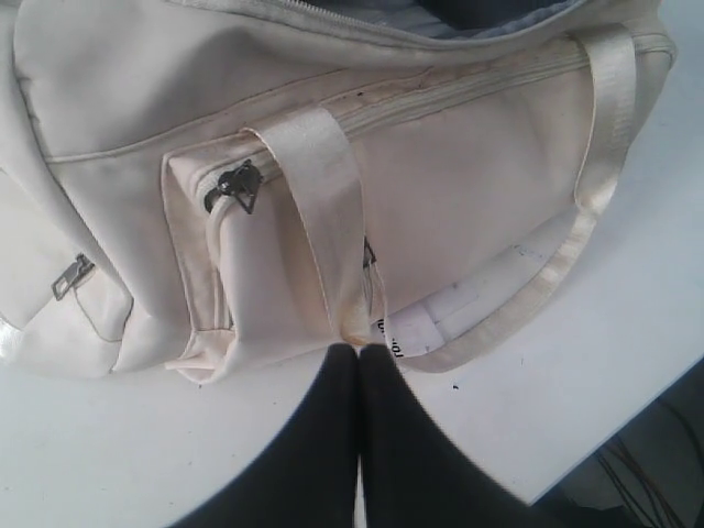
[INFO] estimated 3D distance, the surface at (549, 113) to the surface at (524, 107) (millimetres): 27
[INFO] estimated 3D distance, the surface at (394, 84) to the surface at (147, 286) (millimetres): 151
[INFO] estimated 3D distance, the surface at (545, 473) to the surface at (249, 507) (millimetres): 333
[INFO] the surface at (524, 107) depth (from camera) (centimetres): 33.9
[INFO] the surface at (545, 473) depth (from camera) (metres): 0.344
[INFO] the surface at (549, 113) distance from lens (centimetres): 35.5
